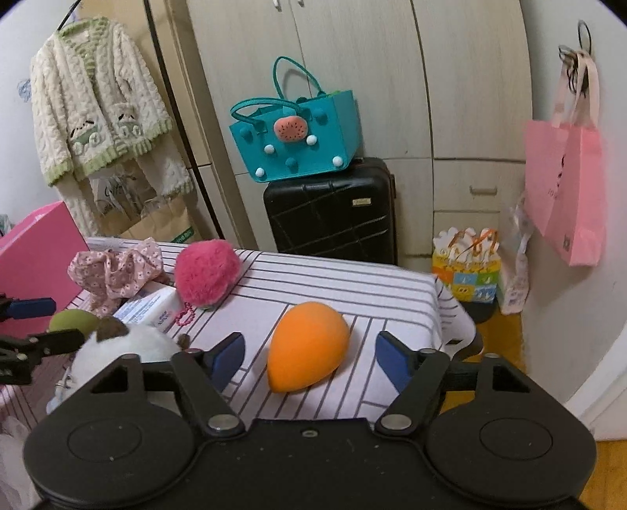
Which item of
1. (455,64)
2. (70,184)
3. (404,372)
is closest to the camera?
(404,372)

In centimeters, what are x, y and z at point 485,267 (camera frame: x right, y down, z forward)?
(57.7, -1.7, 82.9)

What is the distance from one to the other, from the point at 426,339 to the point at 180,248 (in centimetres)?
26.5

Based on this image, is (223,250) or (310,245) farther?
(310,245)

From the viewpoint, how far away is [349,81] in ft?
2.351

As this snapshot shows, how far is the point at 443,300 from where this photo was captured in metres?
0.230

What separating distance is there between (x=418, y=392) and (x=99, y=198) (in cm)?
163.8

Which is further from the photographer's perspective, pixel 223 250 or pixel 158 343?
pixel 223 250

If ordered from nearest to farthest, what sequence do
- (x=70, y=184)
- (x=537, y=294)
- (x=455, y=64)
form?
(x=455, y=64) → (x=537, y=294) → (x=70, y=184)

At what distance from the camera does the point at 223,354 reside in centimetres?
10.6

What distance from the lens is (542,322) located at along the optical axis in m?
0.643

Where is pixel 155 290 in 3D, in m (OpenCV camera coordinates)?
(-0.123, 0.014, 0.212)

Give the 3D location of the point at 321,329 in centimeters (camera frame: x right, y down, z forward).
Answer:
(0.6, 2.7, 13.8)

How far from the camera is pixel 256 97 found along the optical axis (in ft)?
2.644

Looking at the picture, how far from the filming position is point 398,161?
839 millimetres

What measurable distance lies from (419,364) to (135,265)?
209 mm

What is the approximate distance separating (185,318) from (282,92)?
821 millimetres

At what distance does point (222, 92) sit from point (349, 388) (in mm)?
1001

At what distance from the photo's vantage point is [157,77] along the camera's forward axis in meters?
0.879

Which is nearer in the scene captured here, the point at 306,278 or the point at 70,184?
the point at 306,278

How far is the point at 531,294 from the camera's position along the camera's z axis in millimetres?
746

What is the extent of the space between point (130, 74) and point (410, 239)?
49.38 inches

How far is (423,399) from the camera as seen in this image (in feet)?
0.213
